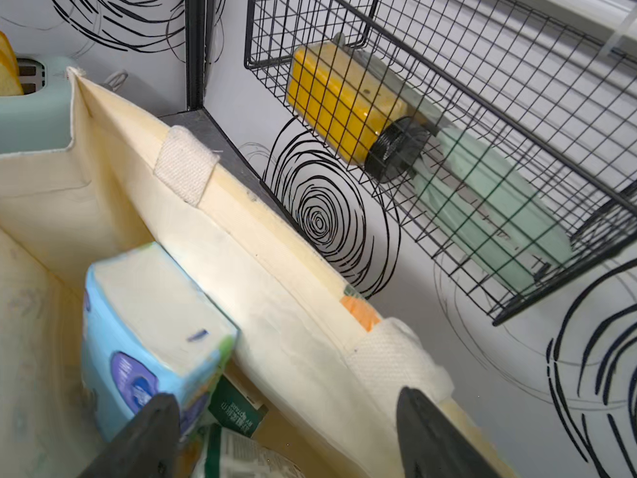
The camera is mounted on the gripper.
(1) How far is it from the fingertips to the light blue pack? Use centimeters. Round it. Tell me briefly.
Solution: My estimate: 9 centimeters.
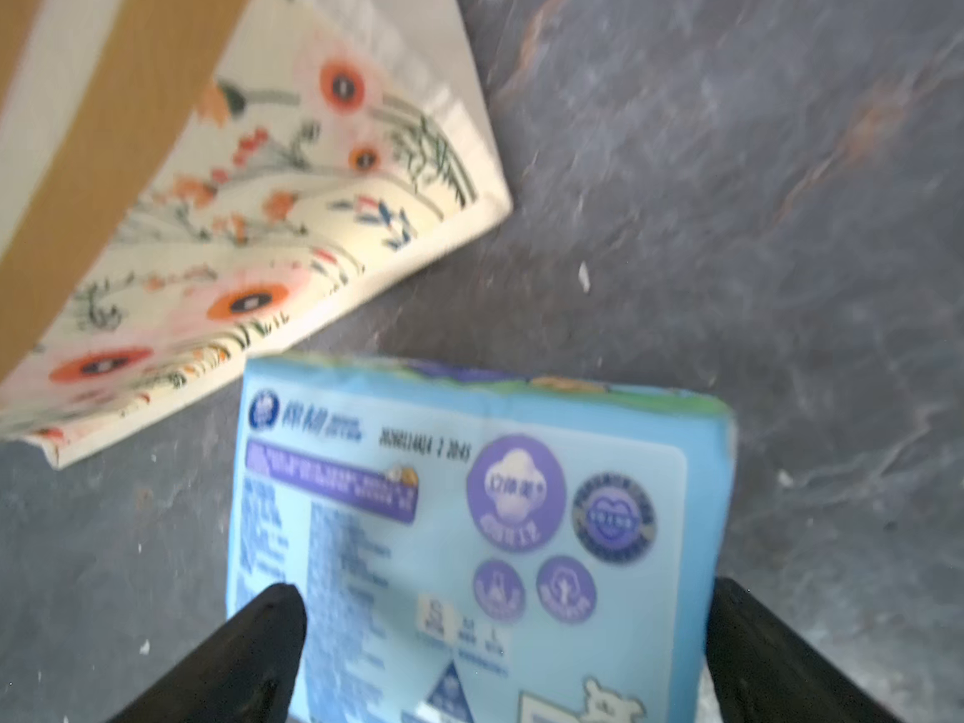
(2) How far is it from the fingertips to the light blue tissue pack? Use centimeters. Round it. Tell me briefly.
Solution: My estimate: 2 centimeters.
